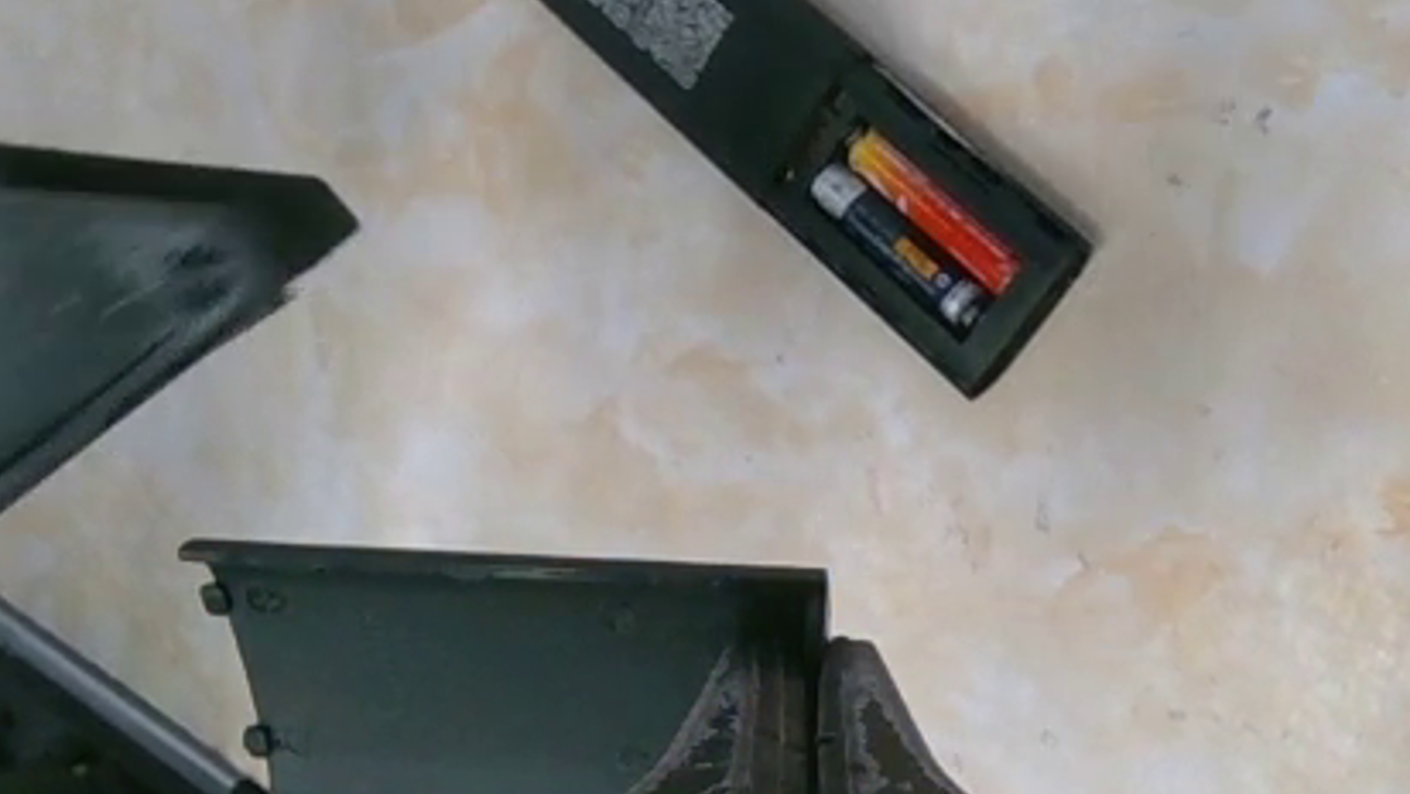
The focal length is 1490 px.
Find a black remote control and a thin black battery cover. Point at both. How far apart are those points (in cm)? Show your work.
Black remote control: pixel (788, 94), depth ≈ 30.0 cm
Thin black battery cover: pixel (497, 693), depth ≈ 14.9 cm
Difference across the image ≈ 10.0 cm
Depth difference = 30.0 - 14.9 = 15.1 cm
Distance = √(difference across the image² + depth difference²) = √(10.0² + 15.1²) = 18.1 cm
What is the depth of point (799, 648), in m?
0.140
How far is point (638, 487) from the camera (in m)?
0.354
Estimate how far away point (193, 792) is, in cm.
45.8
